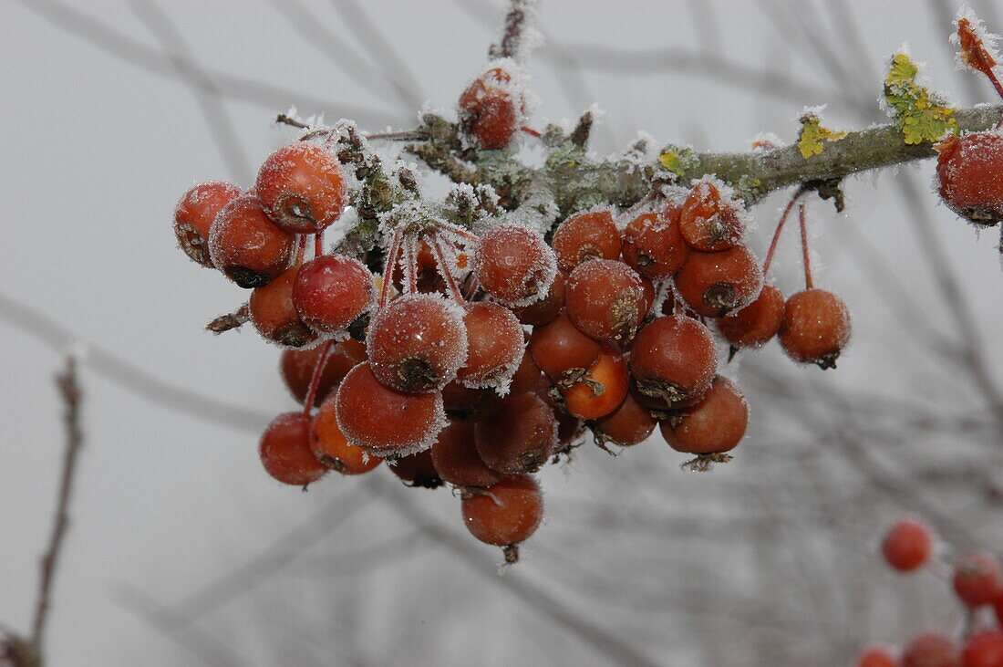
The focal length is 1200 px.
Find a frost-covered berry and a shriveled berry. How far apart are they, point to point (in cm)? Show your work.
Frost-covered berry: pixel (418, 343), depth ≈ 14.8 cm
Shriveled berry: pixel (387, 415), depth ≈ 15.6 cm
Difference across the image ≈ 1.1 cm
Depth difference = 15.6 − 14.8 = 0.8 cm
Straight-line distance = √(difference across the image² + depth difference²) = √(1.1² + 0.8²) = 1.4 cm
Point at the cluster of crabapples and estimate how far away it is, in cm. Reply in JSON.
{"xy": [495, 324], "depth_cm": 15.5}
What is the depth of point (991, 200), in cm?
15.4
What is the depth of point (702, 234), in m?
0.17
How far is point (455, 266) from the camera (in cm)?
16.9
